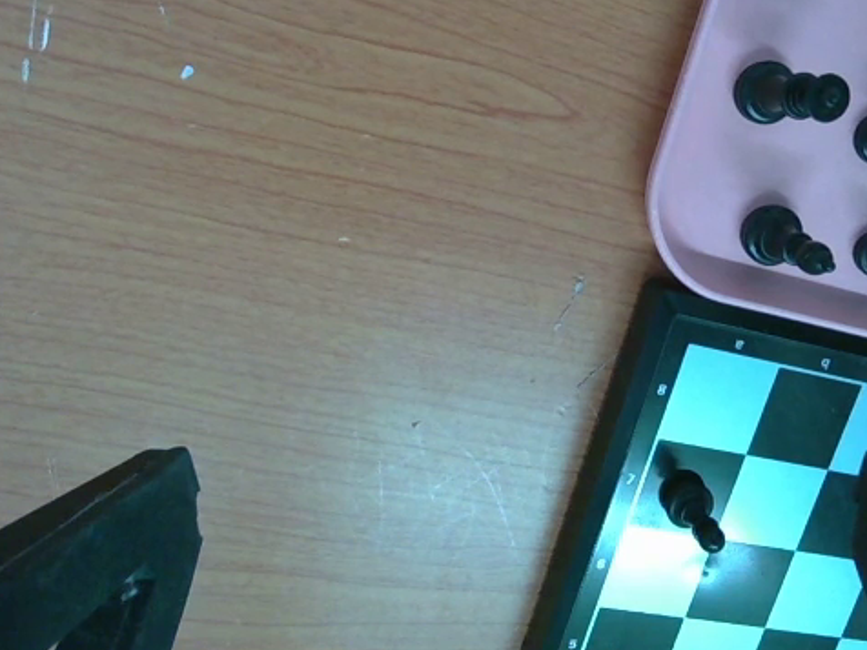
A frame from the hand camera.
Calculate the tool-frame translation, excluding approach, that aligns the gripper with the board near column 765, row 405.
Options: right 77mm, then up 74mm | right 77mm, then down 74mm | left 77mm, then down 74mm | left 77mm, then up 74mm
right 77mm, then down 74mm
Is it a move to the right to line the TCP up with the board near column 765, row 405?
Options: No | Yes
Yes
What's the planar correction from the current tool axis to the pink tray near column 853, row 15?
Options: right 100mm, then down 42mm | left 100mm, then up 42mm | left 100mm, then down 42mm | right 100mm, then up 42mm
right 100mm, then up 42mm
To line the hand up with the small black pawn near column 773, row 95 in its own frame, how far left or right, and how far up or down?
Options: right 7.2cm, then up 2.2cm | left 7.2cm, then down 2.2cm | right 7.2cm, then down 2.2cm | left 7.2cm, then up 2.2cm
right 7.2cm, then up 2.2cm
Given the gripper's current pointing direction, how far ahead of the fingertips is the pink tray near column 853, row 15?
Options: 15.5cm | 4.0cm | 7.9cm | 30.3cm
15.5cm
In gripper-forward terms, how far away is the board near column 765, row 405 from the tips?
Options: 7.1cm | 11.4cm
11.4cm
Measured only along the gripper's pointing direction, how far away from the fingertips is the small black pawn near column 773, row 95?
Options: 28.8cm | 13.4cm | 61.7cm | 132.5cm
13.4cm
